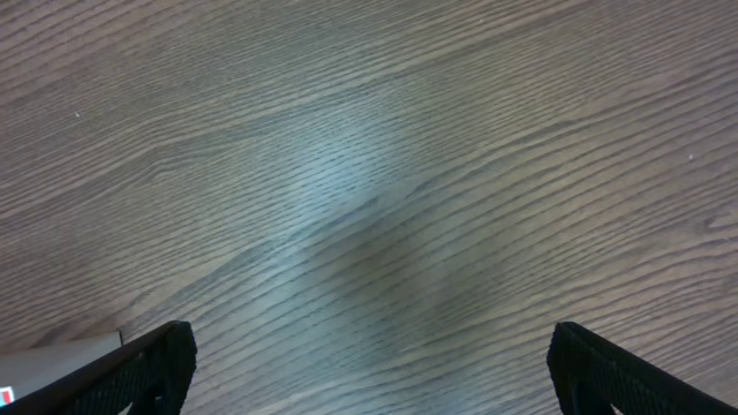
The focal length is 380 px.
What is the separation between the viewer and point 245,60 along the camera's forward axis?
0.968 feet

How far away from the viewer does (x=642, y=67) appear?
29.9cm

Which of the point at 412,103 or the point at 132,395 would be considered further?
the point at 412,103

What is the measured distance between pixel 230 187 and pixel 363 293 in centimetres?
13.4

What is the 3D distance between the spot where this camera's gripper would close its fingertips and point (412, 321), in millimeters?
210

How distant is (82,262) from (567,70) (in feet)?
1.359

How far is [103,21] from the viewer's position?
0.294 meters

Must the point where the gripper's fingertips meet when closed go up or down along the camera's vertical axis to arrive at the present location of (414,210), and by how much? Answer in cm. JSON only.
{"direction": "up", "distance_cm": 3.1}

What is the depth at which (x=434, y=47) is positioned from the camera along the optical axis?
0.297m

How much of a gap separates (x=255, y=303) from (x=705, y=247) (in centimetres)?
36.2

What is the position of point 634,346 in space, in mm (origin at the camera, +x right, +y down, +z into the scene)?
(216, 113, 296)

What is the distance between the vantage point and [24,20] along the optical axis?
0.961 feet

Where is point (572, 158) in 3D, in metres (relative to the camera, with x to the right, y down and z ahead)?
(0.165, -0.038, 0.297)

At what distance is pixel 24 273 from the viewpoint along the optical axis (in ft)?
0.951

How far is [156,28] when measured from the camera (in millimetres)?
294

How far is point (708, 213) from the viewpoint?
0.298m

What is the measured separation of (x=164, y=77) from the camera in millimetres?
294

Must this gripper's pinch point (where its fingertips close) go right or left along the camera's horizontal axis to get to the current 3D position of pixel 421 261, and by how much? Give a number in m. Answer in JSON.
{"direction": "right", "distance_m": 0.044}

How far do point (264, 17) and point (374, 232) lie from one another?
191mm

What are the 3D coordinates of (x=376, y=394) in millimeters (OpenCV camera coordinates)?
(9, 149, 293)

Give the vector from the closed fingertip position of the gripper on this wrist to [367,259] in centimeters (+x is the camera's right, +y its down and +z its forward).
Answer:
(0.2, 0.8, 19.9)

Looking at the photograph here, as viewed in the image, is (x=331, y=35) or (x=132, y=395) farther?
(x=331, y=35)

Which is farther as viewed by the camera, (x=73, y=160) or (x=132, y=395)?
(x=73, y=160)

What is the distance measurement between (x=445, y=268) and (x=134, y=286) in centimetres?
24.5

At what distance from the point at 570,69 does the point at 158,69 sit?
0.328 m
